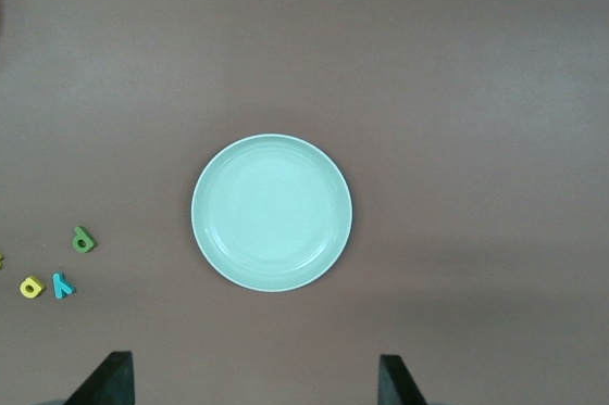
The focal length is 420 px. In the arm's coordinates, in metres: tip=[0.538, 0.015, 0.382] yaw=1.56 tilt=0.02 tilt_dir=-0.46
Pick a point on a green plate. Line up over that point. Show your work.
Green plate: pixel (272, 212)
Where the gripper would land: (278, 218)
Offset right in the image ≈ -0.008 m
Offset up in the image ≈ 0.009 m
Image right, in the arm's axes = (cos(yaw), sin(yaw)) = (cos(1.56), sin(1.56)) = (0.011, 1.000)
Image up, in the arm's axes = (-sin(yaw), cos(yaw)) = (-1.000, 0.011)
Move = offset right * image right + offset up * image up = -0.008 * (0.011, 1.000) + 0.009 * (-1.000, 0.011) = (-0.009, -0.008) m
Target = tip + move = (0.538, 0.015) + (-0.009, -0.008) = (0.529, 0.007) m
Length of the move = sqrt((-0.009)^2 + (-0.008)^2) = 0.012 m
Lined up to begin with (within 0.02 m)? 0.012 < 0.02, so yes
